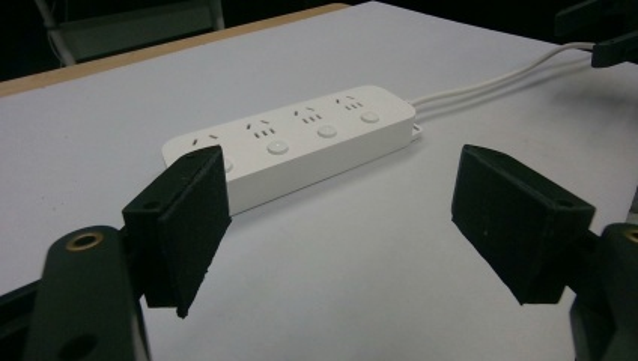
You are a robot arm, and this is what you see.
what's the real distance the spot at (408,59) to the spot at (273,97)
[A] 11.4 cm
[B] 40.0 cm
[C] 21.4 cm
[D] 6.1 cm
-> C
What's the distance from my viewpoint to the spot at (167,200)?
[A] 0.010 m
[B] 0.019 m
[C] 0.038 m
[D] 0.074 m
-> D
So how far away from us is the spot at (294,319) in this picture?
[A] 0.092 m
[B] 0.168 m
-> B
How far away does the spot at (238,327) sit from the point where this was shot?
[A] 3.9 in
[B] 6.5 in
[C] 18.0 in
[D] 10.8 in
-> B
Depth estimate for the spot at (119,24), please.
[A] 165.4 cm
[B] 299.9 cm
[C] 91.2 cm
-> A
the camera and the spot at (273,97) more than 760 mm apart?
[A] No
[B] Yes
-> A
